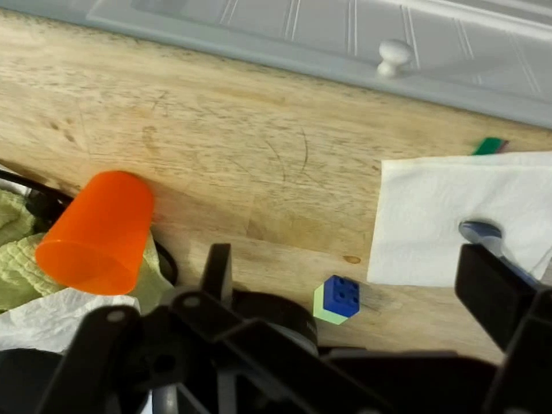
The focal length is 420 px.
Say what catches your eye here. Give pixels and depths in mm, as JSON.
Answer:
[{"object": "napkin", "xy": [431, 224], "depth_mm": 356}, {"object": "orange cup", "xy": [98, 233], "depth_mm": 304}, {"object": "blue-green block", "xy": [338, 299], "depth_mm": 422}]

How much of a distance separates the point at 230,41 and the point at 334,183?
0.14m

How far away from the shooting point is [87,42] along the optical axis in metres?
0.28

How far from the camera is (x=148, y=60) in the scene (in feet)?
0.92

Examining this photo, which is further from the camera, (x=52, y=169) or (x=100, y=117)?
(x=52, y=169)

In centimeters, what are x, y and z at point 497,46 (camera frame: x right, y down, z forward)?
(21.6, -15.7, 41.7)

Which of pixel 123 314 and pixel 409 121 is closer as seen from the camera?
pixel 123 314

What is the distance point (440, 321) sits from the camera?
48.1 cm

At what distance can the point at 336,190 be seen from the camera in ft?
1.13

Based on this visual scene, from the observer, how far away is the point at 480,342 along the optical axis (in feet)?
1.66

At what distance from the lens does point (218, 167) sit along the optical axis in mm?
340

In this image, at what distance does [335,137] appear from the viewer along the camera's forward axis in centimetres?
30.6

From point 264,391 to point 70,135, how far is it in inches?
12.32

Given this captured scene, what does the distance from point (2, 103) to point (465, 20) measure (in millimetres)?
437

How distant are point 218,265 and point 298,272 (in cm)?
31.2

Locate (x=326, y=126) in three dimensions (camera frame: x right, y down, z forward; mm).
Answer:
(36, -57, 300)

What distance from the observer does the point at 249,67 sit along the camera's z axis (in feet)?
0.93

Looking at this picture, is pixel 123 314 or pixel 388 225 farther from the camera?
pixel 388 225
